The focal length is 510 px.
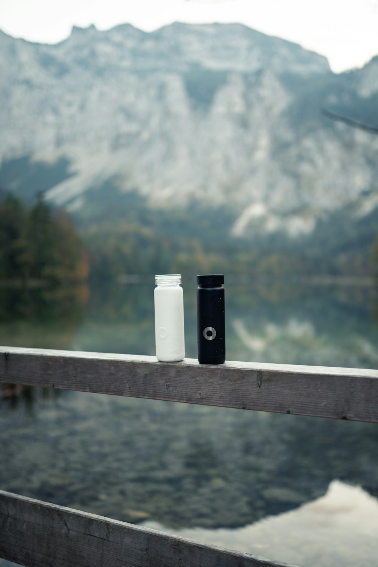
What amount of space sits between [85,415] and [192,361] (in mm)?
6908

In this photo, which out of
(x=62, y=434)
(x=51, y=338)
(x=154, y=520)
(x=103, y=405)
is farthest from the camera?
(x=51, y=338)

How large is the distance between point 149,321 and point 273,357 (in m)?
10.3

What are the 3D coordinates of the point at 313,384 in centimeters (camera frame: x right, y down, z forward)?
(36, 29, 148)

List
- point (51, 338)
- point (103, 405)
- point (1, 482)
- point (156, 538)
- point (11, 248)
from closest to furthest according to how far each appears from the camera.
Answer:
point (156, 538) → point (1, 482) → point (103, 405) → point (51, 338) → point (11, 248)

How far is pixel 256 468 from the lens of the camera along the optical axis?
19.7ft

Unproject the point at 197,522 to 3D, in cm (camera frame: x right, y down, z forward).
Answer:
(8, 212, 454)

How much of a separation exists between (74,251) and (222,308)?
2224 inches

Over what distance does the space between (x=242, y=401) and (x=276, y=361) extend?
523 inches

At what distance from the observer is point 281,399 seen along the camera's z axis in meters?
1.52

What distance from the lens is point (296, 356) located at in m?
15.1

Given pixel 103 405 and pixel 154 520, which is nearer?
pixel 154 520

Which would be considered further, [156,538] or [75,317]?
[75,317]

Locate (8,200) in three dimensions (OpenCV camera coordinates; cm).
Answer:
(-1726, -797, 4891)

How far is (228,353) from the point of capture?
14.6 meters

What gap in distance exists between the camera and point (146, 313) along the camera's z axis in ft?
98.8

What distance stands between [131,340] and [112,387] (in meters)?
16.1

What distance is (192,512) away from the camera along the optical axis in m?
4.69

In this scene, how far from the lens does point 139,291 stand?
63375 mm

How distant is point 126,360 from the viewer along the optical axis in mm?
1757

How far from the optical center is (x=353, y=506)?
15.9 ft

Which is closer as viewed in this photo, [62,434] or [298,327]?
[62,434]

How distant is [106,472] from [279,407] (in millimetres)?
4671
